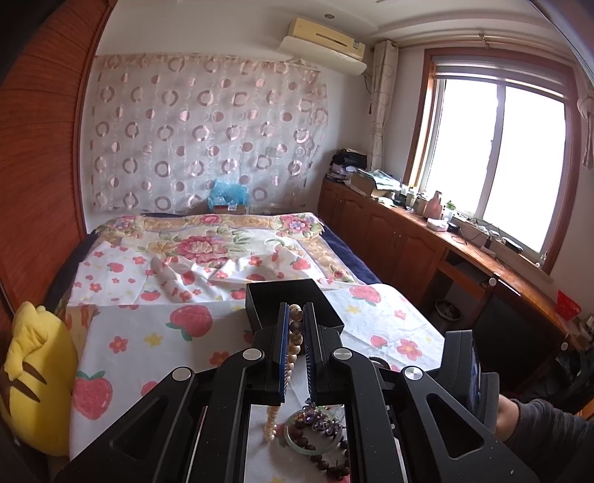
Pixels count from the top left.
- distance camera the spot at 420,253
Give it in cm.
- Approx. 137.1 centimeters.
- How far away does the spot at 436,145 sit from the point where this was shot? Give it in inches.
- Approx. 64.0 inches.
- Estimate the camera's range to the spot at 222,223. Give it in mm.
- Approx. 1348 millimeters.
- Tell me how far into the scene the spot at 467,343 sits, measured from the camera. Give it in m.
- Approx. 0.152 meters.
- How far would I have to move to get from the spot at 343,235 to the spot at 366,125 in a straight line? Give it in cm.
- Approx. 128.5 centimeters.
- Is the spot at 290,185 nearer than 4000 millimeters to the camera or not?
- Yes.
